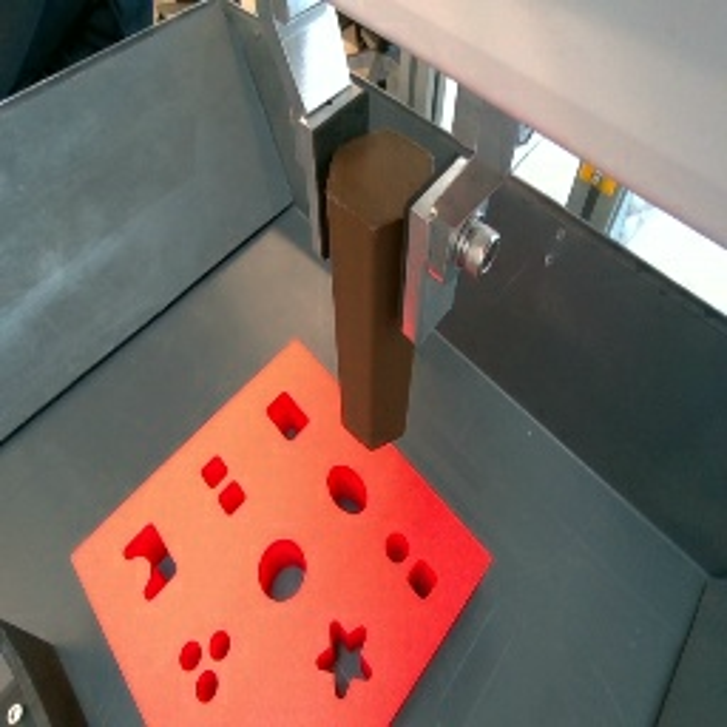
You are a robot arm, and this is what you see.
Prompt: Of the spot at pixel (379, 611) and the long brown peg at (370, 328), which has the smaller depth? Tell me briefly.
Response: the long brown peg at (370, 328)

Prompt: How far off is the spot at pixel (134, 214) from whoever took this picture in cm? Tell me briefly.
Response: Depth: 48.8cm.

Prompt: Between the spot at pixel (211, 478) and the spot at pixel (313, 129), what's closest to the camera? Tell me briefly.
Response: The nearer one is the spot at pixel (313, 129).

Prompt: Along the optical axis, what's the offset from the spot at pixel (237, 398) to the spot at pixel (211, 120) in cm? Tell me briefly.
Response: My estimate is 12.3cm.

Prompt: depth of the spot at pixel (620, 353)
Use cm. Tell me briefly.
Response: The spot at pixel (620, 353) sits about 34.1cm away.

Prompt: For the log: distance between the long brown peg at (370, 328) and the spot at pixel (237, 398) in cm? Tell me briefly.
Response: About 27.8cm, straight-line.

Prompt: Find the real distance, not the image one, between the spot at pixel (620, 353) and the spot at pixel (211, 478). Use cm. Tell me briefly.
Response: Estimated: 34.0cm.

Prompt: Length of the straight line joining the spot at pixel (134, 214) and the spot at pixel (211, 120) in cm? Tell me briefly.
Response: It's about 12.2cm.

